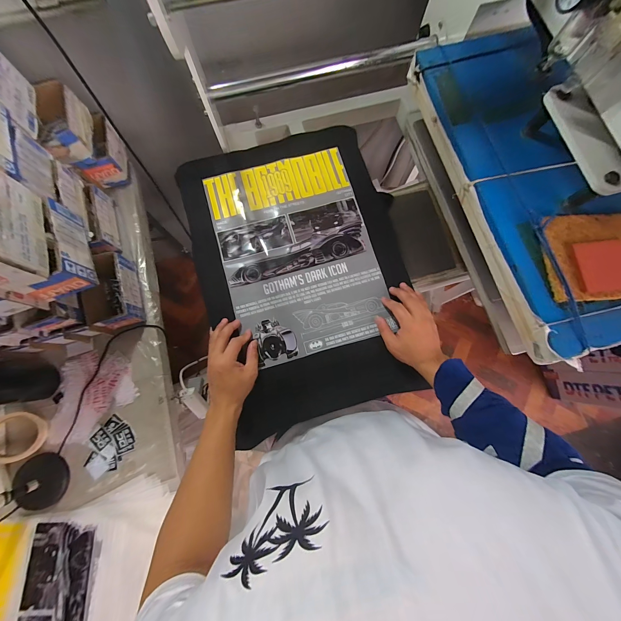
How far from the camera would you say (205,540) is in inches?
13.25

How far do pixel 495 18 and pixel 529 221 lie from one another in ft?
1.439

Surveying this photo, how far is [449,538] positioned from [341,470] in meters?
0.117

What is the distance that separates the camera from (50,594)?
0.526m

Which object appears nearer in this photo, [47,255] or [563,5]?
[563,5]

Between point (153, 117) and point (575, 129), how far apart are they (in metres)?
0.895

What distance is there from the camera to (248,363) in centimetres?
47.5

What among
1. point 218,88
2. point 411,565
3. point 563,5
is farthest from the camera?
point 218,88

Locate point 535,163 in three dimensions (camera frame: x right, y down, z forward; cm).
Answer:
(36.4, -23.9, 42.9)

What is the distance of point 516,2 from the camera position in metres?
0.500

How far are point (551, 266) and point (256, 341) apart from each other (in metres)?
0.500

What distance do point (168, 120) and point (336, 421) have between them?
33.94 inches

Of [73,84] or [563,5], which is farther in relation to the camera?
[73,84]

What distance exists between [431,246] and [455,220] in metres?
0.095

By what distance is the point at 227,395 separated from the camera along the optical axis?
17.28 inches

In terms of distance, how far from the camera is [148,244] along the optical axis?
0.727 metres

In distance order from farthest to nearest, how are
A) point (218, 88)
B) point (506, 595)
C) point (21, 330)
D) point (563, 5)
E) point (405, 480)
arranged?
point (218, 88) > point (21, 330) > point (563, 5) > point (405, 480) > point (506, 595)

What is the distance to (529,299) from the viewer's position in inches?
16.08

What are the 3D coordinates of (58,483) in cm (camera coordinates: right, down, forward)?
(-55.0, 37.8, 58.0)

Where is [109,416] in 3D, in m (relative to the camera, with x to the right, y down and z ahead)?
(-0.465, 0.245, 0.612)

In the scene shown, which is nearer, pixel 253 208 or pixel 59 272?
pixel 59 272

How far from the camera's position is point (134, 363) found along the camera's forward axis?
0.636 meters

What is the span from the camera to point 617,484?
0.849 feet
